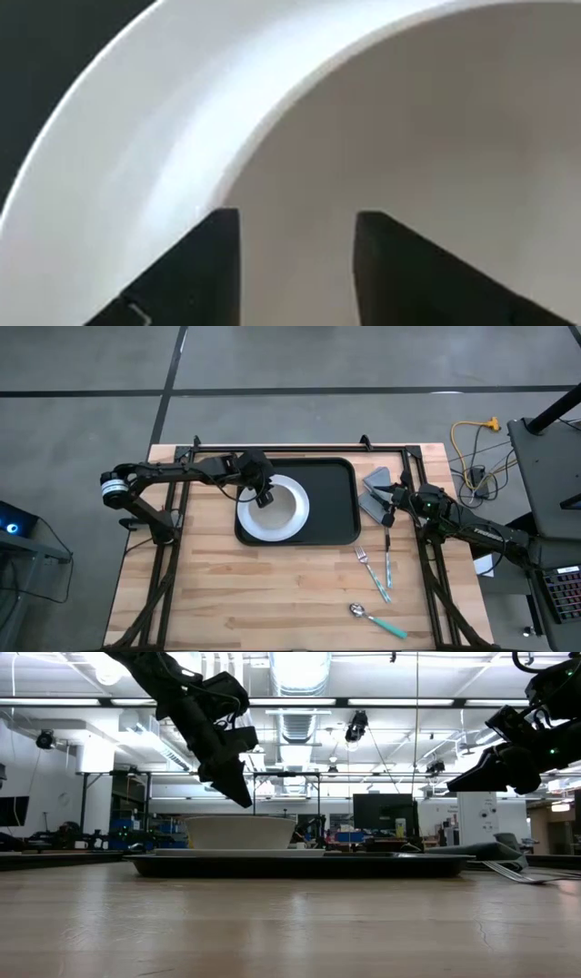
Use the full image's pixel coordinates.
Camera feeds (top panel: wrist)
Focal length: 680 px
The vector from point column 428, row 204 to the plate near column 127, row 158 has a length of 8.7 cm.
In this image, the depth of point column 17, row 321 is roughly 17.4 cm.
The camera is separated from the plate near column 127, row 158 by 18.6 cm.
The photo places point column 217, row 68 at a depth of 19.8 cm.
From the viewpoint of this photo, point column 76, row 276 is 17.7 cm away.
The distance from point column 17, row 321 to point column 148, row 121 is 6.3 cm.
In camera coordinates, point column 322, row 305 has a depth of 19.9 cm.
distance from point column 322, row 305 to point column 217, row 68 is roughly 7.5 cm
